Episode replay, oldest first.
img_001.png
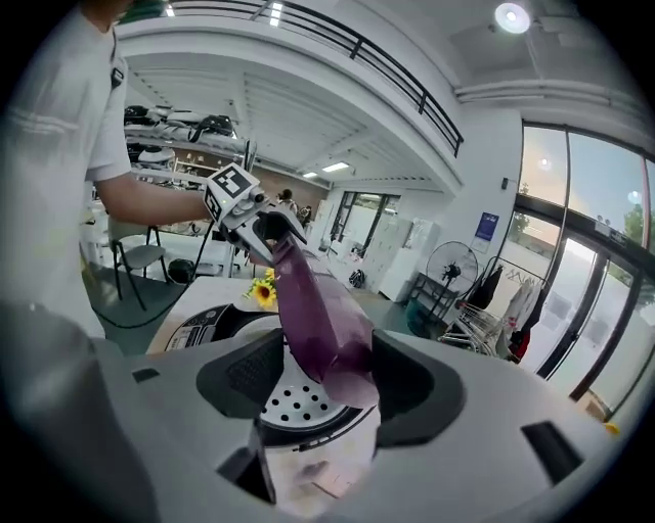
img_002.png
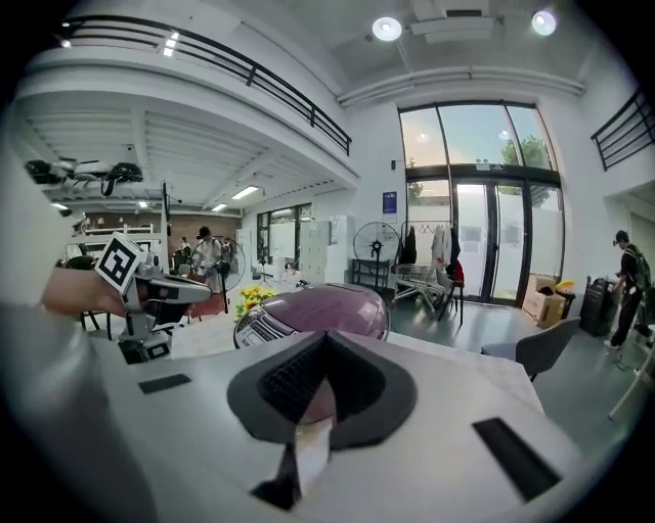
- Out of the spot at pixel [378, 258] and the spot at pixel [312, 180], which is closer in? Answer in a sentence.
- Of the spot at pixel [378, 258] and the spot at pixel [312, 180], the shallower in depth is the spot at pixel [378, 258].
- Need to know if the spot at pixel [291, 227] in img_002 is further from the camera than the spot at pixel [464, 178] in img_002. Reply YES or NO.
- YES.
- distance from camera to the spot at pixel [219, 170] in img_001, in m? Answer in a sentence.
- The camera sees the spot at pixel [219, 170] in img_001 at a depth of 0.22 meters.
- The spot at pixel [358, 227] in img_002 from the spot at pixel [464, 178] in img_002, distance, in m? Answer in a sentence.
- distance from the spot at pixel [358, 227] in img_002 to the spot at pixel [464, 178] in img_002 is roughly 2.50 meters
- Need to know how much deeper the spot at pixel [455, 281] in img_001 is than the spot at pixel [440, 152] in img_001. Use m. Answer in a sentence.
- Along the optical axis, the spot at pixel [455, 281] in img_001 is offset behind the spot at pixel [440, 152] in img_001 by 0.46 meters.
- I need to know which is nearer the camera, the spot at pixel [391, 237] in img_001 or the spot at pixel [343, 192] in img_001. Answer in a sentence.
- Of the spot at pixel [391, 237] in img_001 and the spot at pixel [343, 192] in img_001, the camera is closer to the spot at pixel [391, 237] in img_001.
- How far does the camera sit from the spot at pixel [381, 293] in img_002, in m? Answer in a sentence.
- From the lens, the spot at pixel [381, 293] in img_002 is about 2.97 meters away.
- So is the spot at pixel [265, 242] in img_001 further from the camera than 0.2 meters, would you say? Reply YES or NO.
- YES.
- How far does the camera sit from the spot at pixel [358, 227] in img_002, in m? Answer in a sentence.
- Relative to the camera, the spot at pixel [358, 227] in img_002 sits at a depth of 3.49 meters.
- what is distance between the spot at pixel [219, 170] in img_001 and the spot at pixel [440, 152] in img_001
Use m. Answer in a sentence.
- Going straight from the spot at pixel [219, 170] in img_001 to the spot at pixel [440, 152] in img_001 covers 2.83 meters.
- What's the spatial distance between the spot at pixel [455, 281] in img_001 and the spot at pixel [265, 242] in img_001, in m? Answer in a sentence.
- The straight-line distance between the spot at pixel [455, 281] in img_001 and the spot at pixel [265, 242] in img_001 is 3.09 meters.
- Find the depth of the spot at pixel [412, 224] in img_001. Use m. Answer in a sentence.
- The estimated depth of the spot at pixel [412, 224] in img_001 from the camera is 2.89 meters.
